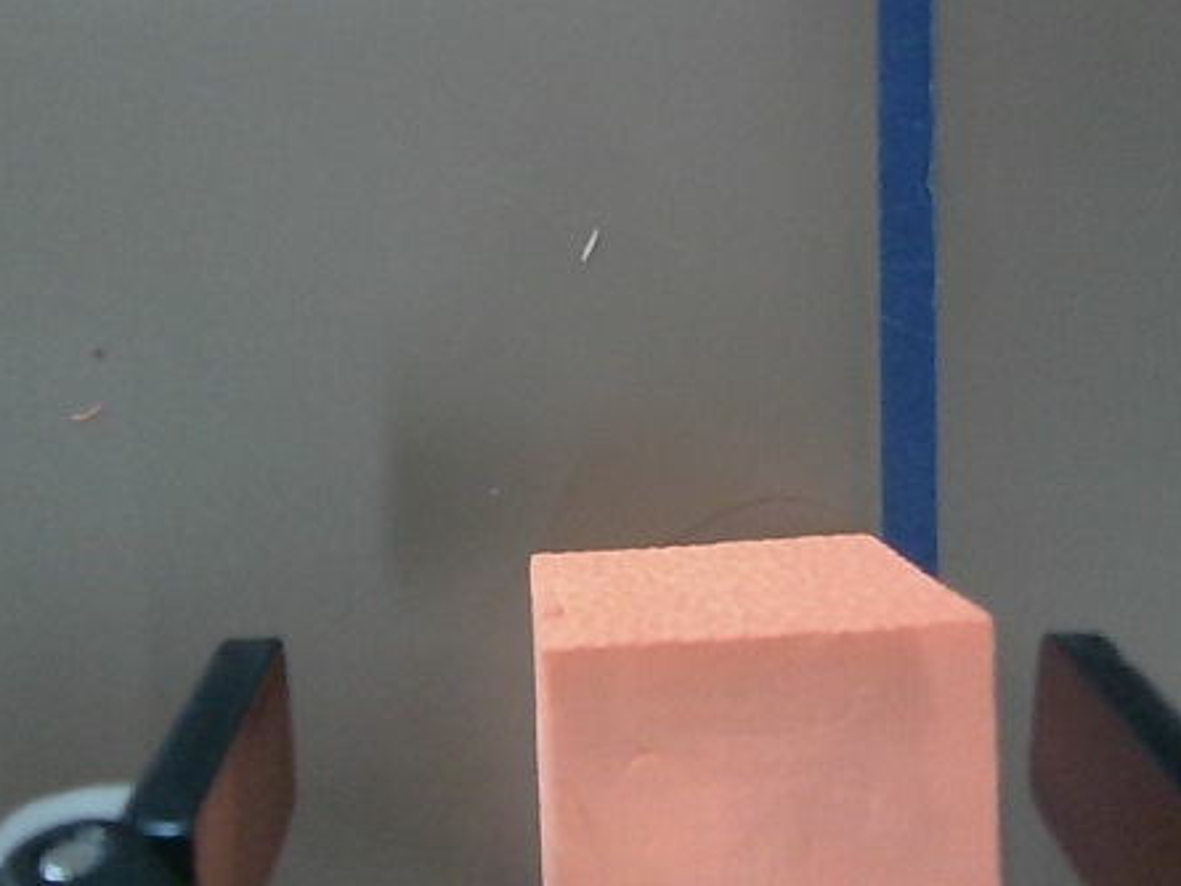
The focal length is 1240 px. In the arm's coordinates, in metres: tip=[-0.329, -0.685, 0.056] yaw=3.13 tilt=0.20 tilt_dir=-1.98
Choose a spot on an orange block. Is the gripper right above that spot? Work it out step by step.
Orange block: pixel (768, 712)
Where the gripper would land: (658, 676)
Error right in the image ≈ 0.013 m
Error up in the image ≈ -0.004 m
Image right, in the arm's axes = (cos(yaw), sin(yaw)) = (cos(3.13), sin(3.13)) = (-1.000, 0.012)
Image up, in the arm's axes = (-sin(yaw), cos(yaw)) = (-0.012, -1.000)
Move = error right × image right + error up × image up = 0.013 × (-1.000, 0.012) + (-0.004) × (-0.012, -1.000) = (-0.013, 0.004) m
New position = tip + move = (-0.329, -0.685) + (-0.013, 0.004) = (-0.342, -0.681) m
Length of the move = √((-0.013)² + 0.004²) = 0.014 m
Lined up (within 0.02 m)? 0.014 < 0.02, so yes
